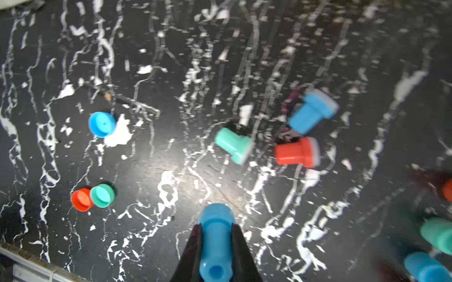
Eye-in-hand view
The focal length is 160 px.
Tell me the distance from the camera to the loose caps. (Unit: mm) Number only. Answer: 180
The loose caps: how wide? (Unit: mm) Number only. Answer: 30
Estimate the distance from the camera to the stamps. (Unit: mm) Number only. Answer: 142
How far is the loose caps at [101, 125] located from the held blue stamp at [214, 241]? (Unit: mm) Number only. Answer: 179
